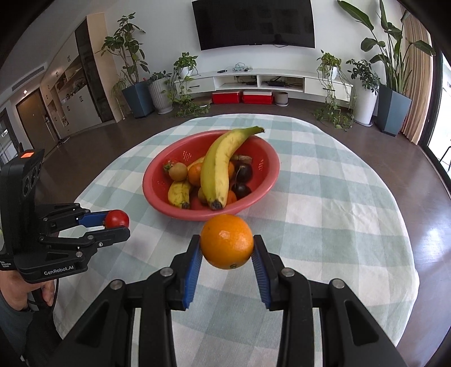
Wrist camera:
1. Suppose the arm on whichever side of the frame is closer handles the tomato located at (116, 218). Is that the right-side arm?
no
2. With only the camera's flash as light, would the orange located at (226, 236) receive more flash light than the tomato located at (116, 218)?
yes
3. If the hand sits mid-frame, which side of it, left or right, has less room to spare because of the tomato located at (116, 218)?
left
